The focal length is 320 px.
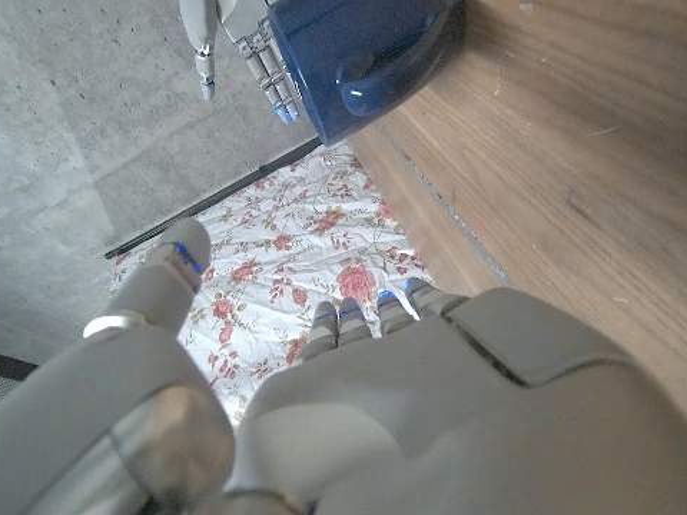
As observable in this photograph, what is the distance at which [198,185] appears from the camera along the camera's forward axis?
101.5cm

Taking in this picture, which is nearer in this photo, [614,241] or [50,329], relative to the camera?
[614,241]

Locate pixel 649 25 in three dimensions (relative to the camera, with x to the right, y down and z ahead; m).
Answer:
(0.100, -0.070, 0.108)

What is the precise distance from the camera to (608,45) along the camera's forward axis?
12.2 cm

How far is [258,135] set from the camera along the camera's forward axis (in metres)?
0.96

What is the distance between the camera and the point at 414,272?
0.64m

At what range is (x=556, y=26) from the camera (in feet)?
0.46

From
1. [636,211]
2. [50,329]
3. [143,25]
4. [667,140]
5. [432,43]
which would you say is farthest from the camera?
[50,329]

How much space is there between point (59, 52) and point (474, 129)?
0.93 m

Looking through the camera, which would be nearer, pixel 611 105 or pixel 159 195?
pixel 611 105

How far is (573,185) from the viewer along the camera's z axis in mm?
170

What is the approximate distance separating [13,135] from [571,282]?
1.16m

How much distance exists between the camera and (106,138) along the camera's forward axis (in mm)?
856

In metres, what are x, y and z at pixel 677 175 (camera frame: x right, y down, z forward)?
(0.123, -0.028, 0.119)

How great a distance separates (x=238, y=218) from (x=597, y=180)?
866 mm

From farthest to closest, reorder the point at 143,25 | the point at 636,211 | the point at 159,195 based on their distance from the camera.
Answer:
the point at 159,195 → the point at 143,25 → the point at 636,211

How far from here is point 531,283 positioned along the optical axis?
0.26 m

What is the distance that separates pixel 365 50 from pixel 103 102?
3.005ft

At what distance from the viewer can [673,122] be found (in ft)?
0.37

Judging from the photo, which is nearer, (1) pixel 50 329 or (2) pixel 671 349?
(2) pixel 671 349

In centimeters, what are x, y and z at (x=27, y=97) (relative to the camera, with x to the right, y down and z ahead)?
(-73.7, -34.2, 75.0)

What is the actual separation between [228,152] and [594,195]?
3.212 feet

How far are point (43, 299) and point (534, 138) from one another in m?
1.50
